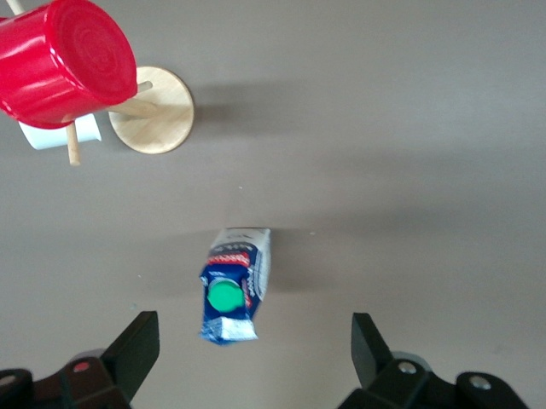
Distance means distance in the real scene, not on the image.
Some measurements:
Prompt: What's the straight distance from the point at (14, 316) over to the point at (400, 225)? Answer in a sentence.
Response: They're about 67.0 cm apart.

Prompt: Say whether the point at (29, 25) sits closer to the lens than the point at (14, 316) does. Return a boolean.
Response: true

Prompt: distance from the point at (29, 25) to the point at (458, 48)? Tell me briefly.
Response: Around 50.1 cm.

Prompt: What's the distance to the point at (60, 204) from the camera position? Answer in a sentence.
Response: Its depth is about 52.5 cm.

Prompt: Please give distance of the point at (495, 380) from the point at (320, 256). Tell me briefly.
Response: Roughly 43.8 cm in a straight line.

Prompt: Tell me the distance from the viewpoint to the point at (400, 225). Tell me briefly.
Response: 51.9 cm, roughly.

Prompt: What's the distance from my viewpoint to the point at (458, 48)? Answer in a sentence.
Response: That's 46.5 cm.

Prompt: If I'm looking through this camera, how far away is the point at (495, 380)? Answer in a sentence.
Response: I'd say 9.6 cm.

